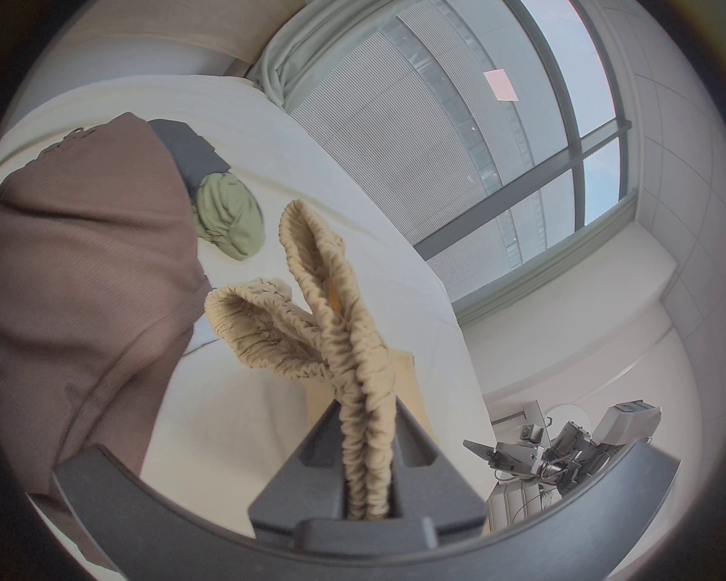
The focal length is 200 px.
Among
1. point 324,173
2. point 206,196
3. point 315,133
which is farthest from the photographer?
point 315,133

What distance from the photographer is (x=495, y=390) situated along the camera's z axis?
1.57 m

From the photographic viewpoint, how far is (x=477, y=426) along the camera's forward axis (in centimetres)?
64.9

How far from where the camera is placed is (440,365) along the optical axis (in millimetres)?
615

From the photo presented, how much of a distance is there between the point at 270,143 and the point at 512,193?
1539mm

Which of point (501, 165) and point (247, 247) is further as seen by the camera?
point (501, 165)

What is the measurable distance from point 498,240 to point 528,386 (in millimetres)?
1690

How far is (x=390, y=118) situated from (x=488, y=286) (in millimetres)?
1611

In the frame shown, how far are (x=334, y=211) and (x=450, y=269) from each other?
1.39 metres

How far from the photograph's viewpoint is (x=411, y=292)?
0.75m

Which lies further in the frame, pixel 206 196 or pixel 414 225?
pixel 414 225

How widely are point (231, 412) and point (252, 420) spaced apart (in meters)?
0.02

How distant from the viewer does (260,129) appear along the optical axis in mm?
428

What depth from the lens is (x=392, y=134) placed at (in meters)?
0.94

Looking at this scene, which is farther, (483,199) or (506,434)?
(506,434)

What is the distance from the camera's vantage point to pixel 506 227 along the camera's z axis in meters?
1.34

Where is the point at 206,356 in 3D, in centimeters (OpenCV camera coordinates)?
(-14.8, 6.2, 15.0)

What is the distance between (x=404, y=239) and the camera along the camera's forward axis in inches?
47.14

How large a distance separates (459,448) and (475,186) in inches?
59.90

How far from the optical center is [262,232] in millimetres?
247

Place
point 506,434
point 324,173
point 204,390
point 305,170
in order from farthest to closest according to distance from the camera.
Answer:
1. point 506,434
2. point 324,173
3. point 305,170
4. point 204,390

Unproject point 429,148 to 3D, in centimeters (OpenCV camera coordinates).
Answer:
(40.9, -87.8, 101.1)

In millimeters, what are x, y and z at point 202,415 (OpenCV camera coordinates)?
(-139, 107, 121)
